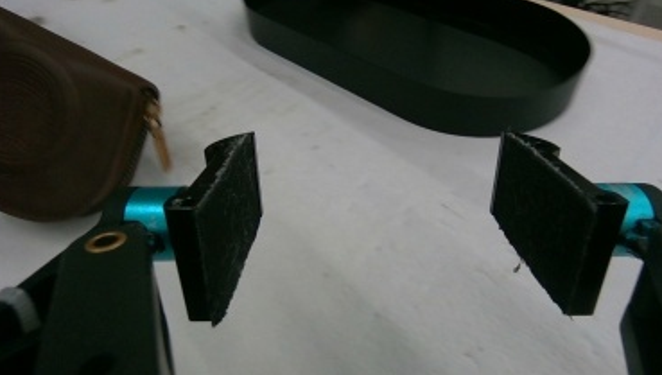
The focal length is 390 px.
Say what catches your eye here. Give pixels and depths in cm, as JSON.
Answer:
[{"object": "pouch", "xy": [38, 119], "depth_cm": 18.0}]

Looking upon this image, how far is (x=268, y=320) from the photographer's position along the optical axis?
162 mm

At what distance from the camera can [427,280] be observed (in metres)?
0.169

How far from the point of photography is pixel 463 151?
22.5 cm

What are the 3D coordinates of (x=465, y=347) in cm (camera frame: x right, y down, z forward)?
(5.2, 6.1, 14.9)

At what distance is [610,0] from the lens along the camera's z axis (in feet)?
5.406

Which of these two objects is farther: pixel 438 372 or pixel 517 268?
pixel 517 268

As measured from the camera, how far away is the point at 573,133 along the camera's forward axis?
230 mm

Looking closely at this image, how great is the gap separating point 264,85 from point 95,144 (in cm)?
12.9

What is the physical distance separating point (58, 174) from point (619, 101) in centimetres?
33.1

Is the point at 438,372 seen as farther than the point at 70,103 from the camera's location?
No

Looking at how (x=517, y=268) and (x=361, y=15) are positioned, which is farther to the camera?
(x=361, y=15)

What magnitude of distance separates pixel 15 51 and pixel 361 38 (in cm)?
23.8

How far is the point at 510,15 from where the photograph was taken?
12.20 inches

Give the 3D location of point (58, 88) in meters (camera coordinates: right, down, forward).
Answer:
(-0.122, -0.045, 0.178)

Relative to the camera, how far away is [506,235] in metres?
0.104

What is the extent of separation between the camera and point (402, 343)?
151 millimetres
